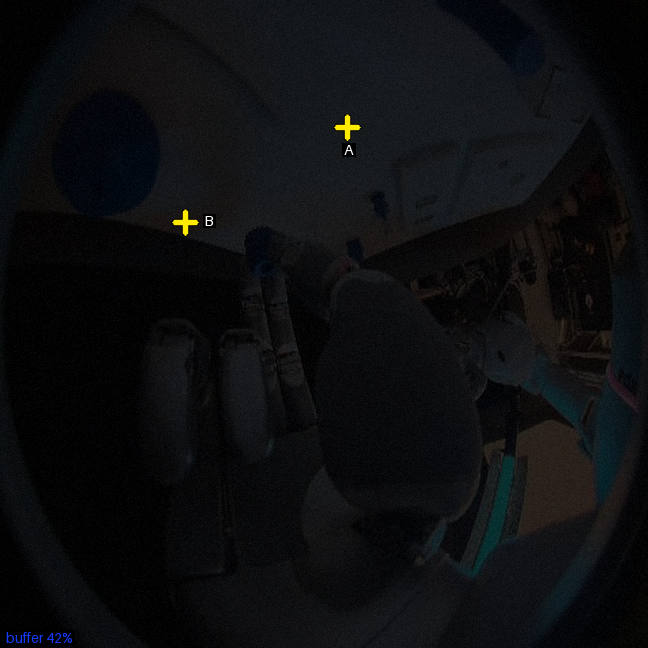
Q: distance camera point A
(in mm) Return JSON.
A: {"result_mm": 76}
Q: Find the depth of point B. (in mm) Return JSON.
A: {"result_mm": 106}
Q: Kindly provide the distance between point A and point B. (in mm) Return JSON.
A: {"result_mm": 122}
